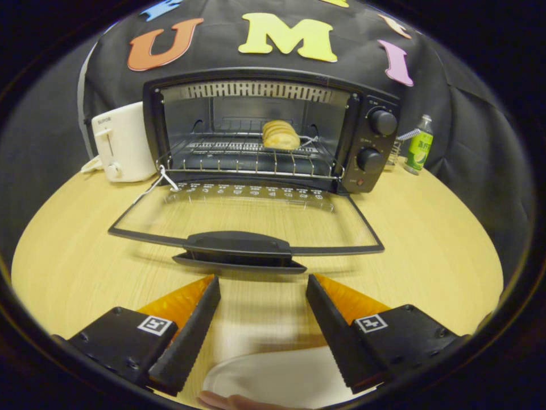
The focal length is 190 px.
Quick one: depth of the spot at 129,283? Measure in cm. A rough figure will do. Looks like 12 centimeters.
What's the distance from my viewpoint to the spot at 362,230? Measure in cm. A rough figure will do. Close to 22 centimeters.
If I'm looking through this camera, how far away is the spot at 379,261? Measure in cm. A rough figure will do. Close to 17 centimeters.
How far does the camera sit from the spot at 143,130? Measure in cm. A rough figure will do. The depth is 20 centimeters.
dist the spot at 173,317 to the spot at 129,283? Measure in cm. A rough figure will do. Best guess: 10 centimeters.
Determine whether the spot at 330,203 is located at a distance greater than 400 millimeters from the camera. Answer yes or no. no
